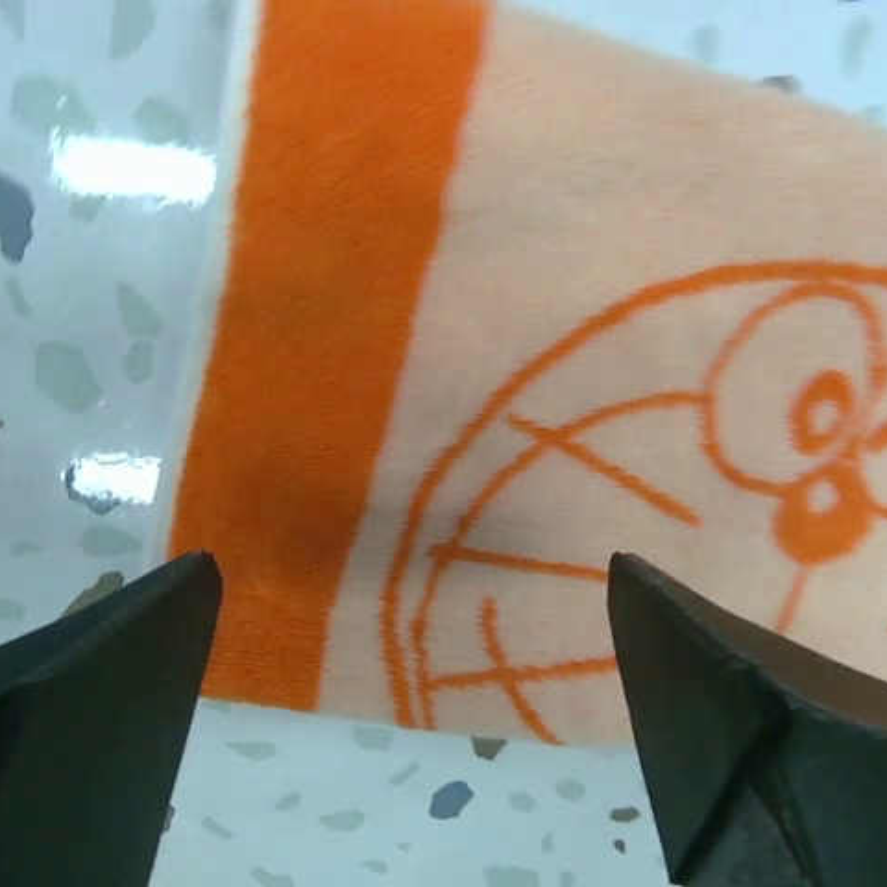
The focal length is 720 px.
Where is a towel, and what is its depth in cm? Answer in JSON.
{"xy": [575, 296], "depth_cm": 17.9}
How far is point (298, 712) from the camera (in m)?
0.219
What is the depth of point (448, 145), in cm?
16.6
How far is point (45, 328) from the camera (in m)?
0.186
